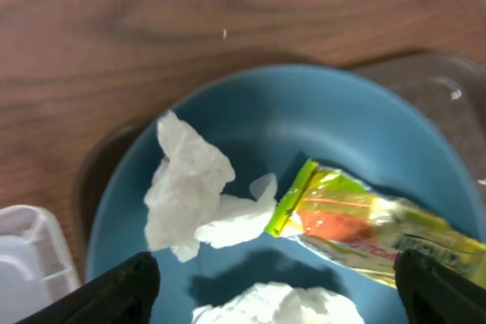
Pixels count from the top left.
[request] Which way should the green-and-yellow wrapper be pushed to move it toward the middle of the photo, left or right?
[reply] left
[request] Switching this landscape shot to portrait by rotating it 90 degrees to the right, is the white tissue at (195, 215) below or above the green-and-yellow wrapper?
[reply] above
